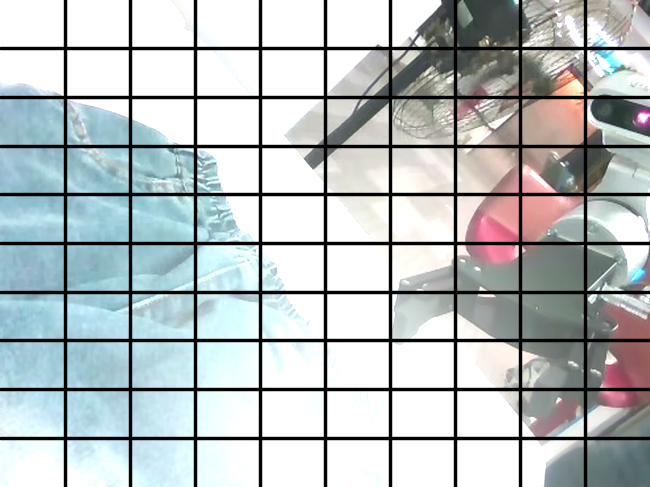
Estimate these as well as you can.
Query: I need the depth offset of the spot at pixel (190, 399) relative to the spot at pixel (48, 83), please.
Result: -13.4 centimetres.
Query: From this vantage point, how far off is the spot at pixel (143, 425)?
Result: 34.8 centimetres.
